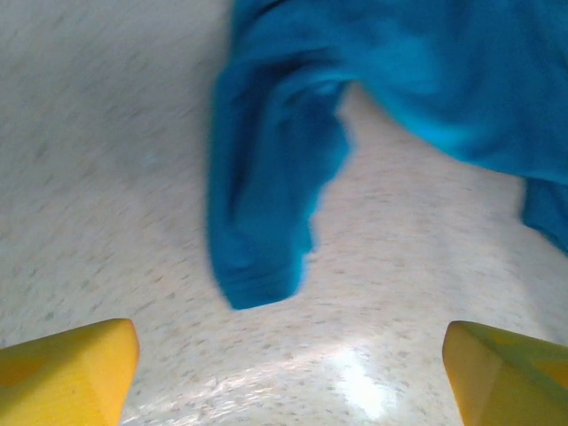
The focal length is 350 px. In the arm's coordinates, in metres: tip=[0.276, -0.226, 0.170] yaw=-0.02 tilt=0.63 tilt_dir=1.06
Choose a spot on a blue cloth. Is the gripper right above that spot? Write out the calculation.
Blue cloth: pixel (470, 74)
Where the gripper would land: (218, 278)
Offset right in the picture ≈ 0.219 m
Offset up in the picture ≈ 0.173 m
Picture right, in the arm's axes = (cos(yaw), sin(yaw)) = (cos(-0.02), sin(-0.02)) = (1.000, -0.020)
Picture up, in the arm's axes = (-sin(yaw), cos(yaw)) = (0.020, 1.000)
Move = offset right × picture right + offset up × picture up = 0.219 × (1.000, -0.020) + 0.173 × (0.020, 1.000) = (0.222, 0.169) m
Target = tip + move = (0.276, -0.226) + (0.222, 0.169) = (0.498, -0.057) m
Distance to move = √(0.222² + 0.169²) = 0.279 m
Lined up (within 0.02 m)? 0.279 ≥ 0.02, so no
